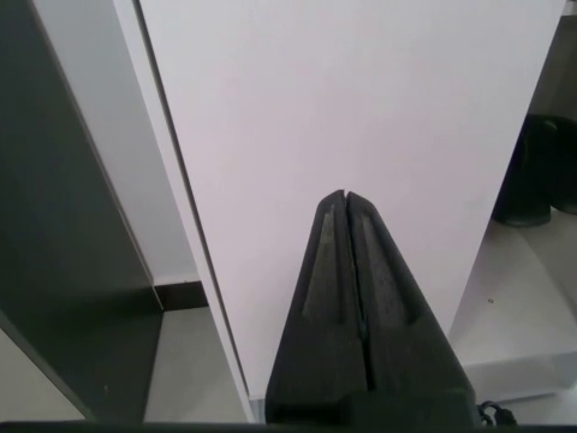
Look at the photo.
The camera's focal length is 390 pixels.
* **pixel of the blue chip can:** can't see any blue chip can
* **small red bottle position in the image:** not in view
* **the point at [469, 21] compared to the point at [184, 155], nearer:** the point at [469, 21]
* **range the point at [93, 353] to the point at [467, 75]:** 546 mm
